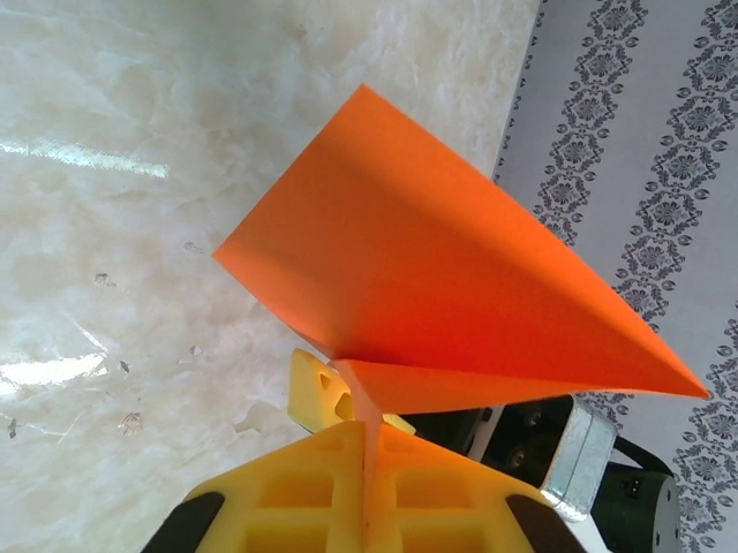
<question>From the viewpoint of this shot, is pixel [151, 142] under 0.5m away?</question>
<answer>Yes</answer>
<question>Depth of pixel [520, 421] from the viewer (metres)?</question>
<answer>0.172m</answer>
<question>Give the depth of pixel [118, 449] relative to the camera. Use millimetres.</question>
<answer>276mm</answer>
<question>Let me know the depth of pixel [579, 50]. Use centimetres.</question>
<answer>63.2cm</answer>
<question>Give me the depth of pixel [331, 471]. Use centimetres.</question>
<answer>7.1cm</answer>
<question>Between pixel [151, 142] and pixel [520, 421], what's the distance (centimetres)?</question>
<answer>22.2cm</answer>
